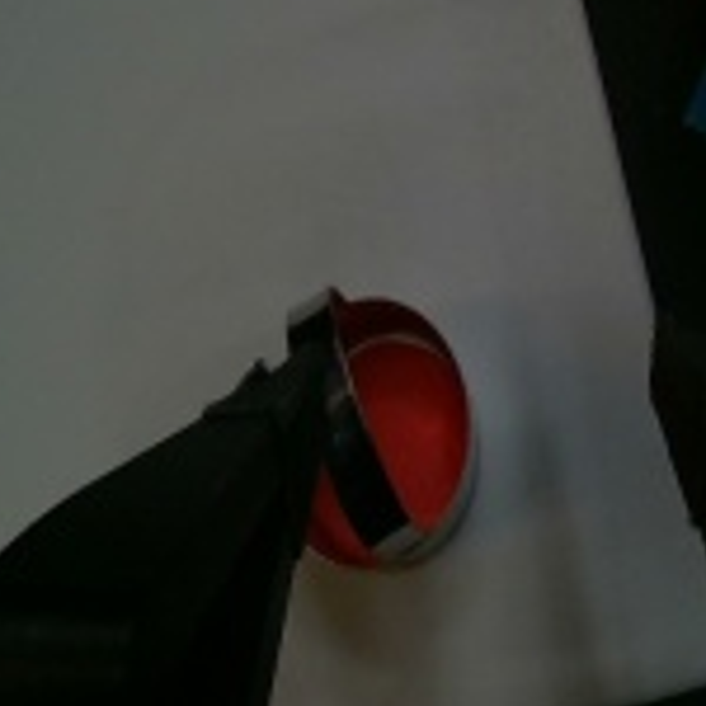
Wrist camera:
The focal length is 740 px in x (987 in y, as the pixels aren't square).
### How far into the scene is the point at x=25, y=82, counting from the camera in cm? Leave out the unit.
27.6

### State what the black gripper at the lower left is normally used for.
Grasping and moving objects

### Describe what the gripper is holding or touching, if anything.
A round object with a red interior and a dark band across it

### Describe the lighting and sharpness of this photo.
The photo is dim and rather blurry.

